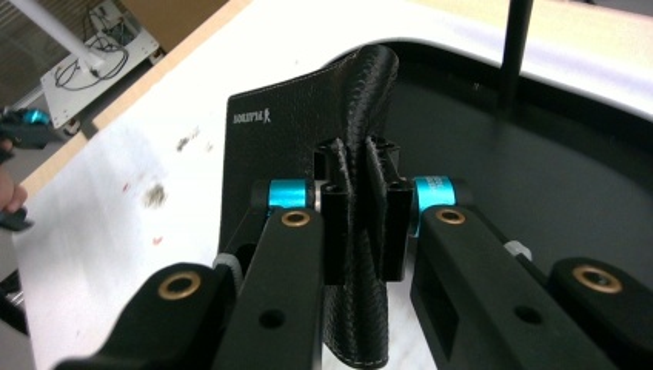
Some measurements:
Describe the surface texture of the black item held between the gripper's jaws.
Pebbled, leather-like grain
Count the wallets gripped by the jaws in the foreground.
One
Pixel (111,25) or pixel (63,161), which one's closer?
Pixel (63,161).
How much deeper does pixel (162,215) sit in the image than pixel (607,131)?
About 4 in.
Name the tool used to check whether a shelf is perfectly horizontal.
A spirit level
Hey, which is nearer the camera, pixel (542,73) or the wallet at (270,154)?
The wallet at (270,154).
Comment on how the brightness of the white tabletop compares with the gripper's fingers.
The tabletop is brightly lit and washed out, while the gripper's fingers look very dark.
